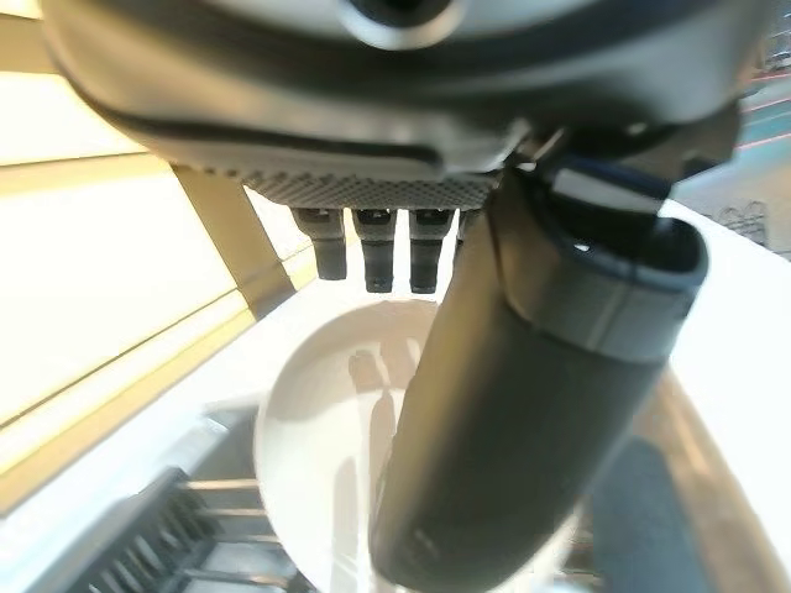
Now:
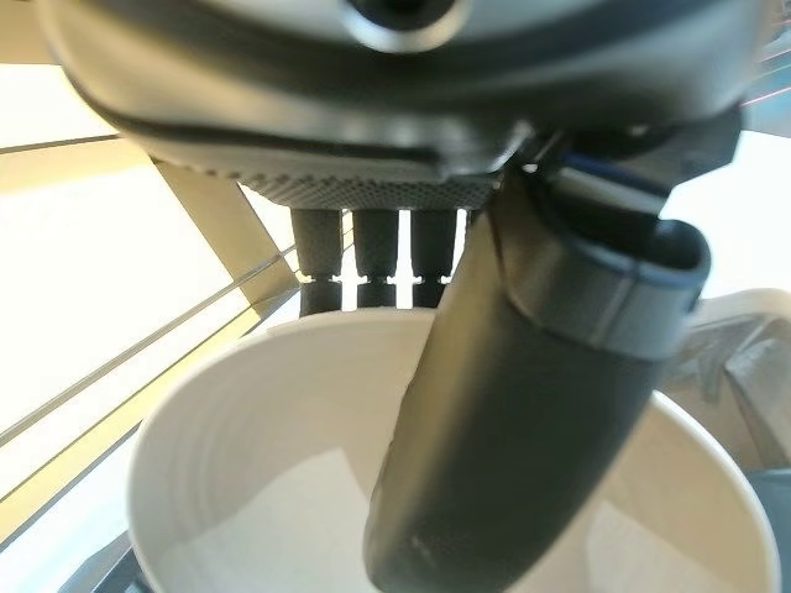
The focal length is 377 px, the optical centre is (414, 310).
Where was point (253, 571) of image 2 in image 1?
[276, 485]
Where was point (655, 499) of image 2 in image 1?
hidden
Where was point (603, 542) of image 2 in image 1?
hidden
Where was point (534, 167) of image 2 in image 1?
on the gripper
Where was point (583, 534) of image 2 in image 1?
hidden
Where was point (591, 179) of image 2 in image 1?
on the gripper
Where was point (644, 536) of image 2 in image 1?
hidden
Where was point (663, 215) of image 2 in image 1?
on the gripper
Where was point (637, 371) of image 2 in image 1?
on the gripper
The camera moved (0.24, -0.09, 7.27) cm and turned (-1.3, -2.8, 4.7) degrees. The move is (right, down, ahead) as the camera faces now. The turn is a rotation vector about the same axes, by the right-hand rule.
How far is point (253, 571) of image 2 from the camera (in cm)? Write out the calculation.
Match in image 1: (276, 485)
Lens distortion: small
With the camera's turn undone = (276, 485) rotated by (1.3, 2.8, -4.7) degrees = (312, 482)
Disparity in y = 482 - 571 = -89 px
Pixels from centre = 482 - 310 = 172 px
Depth = (focal length * move down - pixels from centre * move ahead) / disparity = (377 * (-0.09) - 172 * 7.27) / (-89) = (-33.93 - 1250.44) / (-89) = -1284.37 / (-89) = 14.4 cm
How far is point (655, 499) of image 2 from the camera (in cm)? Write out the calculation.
Match in image 1: hidden, so can't triangulate
Depth by eye: about 12.0 cm
